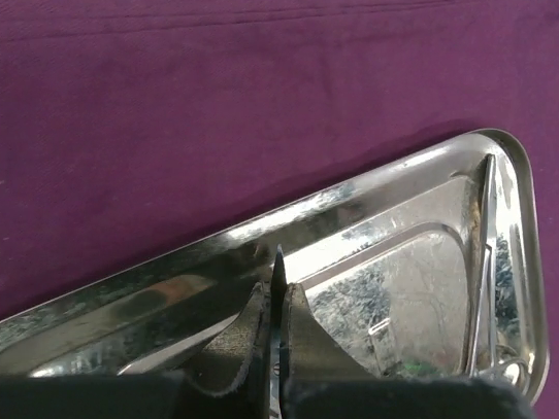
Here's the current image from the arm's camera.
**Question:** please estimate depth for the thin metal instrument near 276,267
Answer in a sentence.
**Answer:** The depth is 13.9cm.

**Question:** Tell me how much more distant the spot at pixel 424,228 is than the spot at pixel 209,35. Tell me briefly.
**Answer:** Approximately 4.5cm.

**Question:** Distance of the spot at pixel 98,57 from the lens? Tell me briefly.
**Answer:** Close to 11.9cm.

